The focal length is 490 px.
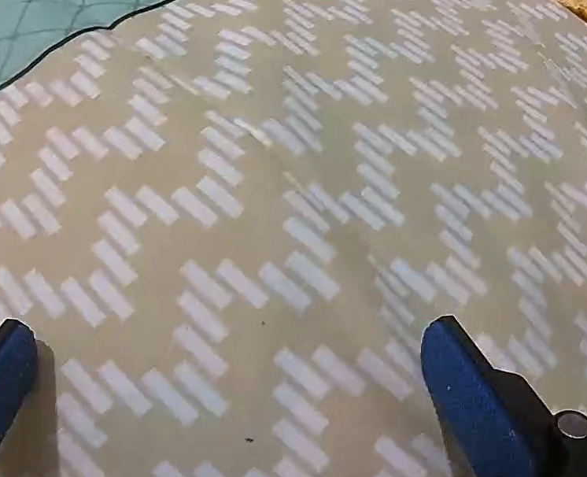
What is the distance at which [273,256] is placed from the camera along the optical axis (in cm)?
13.5

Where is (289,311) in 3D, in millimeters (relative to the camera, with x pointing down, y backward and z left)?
(19, -128, 1)

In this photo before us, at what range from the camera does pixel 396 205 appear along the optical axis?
0.506 ft

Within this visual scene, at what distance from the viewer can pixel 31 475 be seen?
0.308ft

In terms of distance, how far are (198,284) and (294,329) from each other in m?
0.028

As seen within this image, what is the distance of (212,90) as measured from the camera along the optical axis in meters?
0.166

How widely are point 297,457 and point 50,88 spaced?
0.148 m

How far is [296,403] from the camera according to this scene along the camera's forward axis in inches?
4.57

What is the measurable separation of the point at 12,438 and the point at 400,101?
17.2 cm

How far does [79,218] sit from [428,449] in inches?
4.57

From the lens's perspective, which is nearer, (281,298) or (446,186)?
(281,298)

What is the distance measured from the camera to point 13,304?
11.4 centimetres

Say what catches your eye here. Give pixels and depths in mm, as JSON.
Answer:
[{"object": "beige zigzag sheet", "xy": [245, 155], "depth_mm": 152}]

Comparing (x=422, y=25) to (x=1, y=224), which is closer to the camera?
(x=1, y=224)

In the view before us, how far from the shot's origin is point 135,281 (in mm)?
125

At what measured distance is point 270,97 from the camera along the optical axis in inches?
6.62

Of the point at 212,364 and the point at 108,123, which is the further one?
the point at 108,123

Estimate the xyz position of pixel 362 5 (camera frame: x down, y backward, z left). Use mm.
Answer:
(-112, -216, -36)
